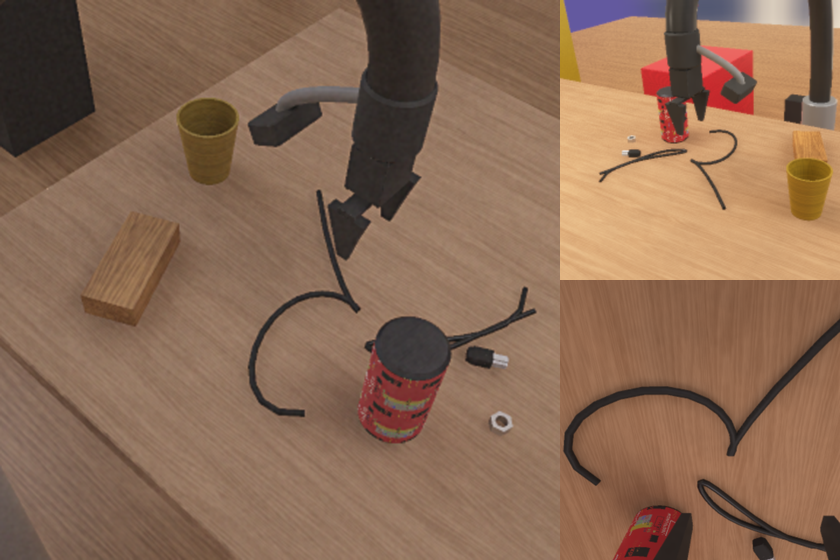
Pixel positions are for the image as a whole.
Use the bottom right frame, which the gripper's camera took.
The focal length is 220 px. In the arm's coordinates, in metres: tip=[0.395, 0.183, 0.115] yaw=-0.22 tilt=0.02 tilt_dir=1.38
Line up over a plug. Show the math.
Plug: at (763, 551)
Where the gripper would land: (749, 434)
Error right in the image ≈ 0.020 m
Error up in the image ≈ -0.143 m
Image right, in the arm's axes = (cos(yaw), sin(yaw)) = (cos(-0.22), sin(-0.22)) = (0.976, -0.218)
Image up, in the arm's axes = (-sin(yaw), cos(yaw)) = (0.218, 0.976)
Move = error right · image right + error up · image up = 0.020 · (0.976, -0.218) + (-0.143) · (0.218, 0.976) = (-0.012, -0.144) m
New position = tip + move = (0.395, 0.183) + (-0.012, -0.144) = (0.383, 0.039) m
Distance to move = √((-0.012)² + (-0.144)²) = 0.144 m
Lined up before the move (within 0.02 m)? 0.144 ≥ 0.02, so no
